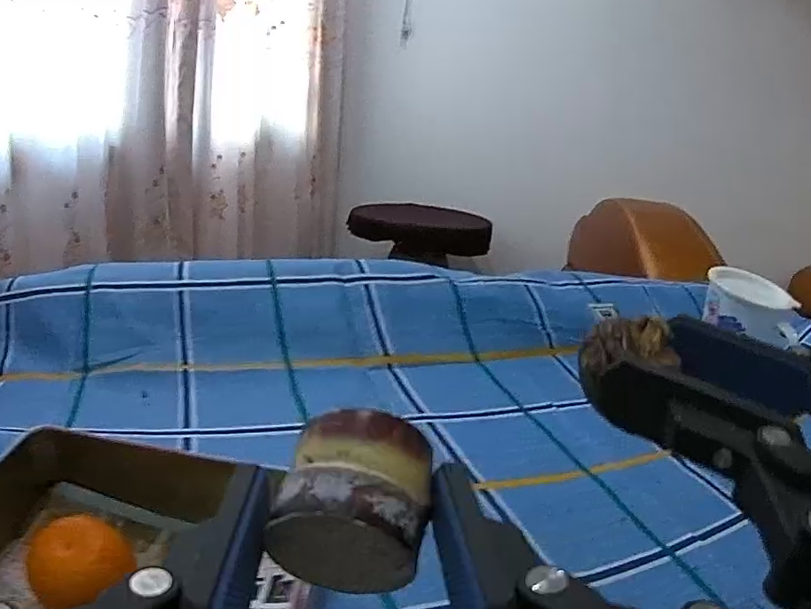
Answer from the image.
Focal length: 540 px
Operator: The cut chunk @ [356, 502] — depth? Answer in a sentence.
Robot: The distance between the lens and the cut chunk @ [356, 502] is 4.0 in.
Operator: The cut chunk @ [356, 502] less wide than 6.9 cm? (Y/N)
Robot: Y.
